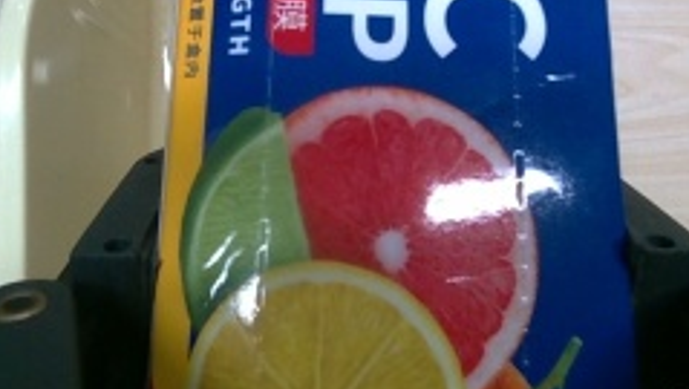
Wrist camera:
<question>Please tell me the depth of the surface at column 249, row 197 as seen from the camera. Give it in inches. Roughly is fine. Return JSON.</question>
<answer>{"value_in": 3}</answer>
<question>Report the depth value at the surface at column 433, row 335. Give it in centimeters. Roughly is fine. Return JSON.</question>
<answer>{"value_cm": 7}</answer>
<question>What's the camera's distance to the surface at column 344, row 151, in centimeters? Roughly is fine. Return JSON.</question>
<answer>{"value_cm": 8}</answer>
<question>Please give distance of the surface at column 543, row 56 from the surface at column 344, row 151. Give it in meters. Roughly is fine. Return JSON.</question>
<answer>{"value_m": 0.03}</answer>
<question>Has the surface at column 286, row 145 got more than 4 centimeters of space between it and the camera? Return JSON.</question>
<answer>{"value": true}</answer>
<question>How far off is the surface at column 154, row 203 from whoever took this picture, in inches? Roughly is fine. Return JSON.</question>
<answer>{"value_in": 3}</answer>
